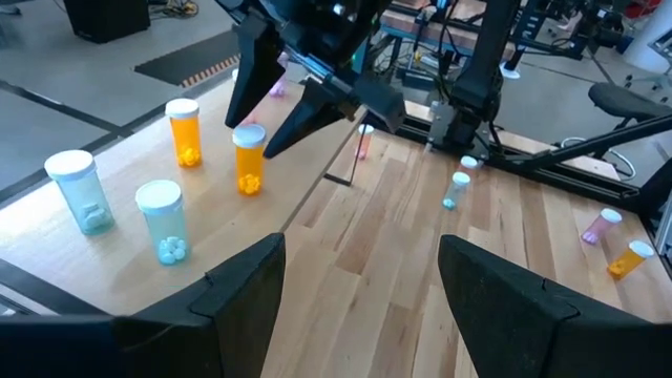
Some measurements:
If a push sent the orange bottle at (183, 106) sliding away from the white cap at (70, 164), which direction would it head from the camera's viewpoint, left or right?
right

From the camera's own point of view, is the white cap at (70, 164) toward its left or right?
left

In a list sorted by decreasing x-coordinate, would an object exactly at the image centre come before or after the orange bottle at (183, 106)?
before

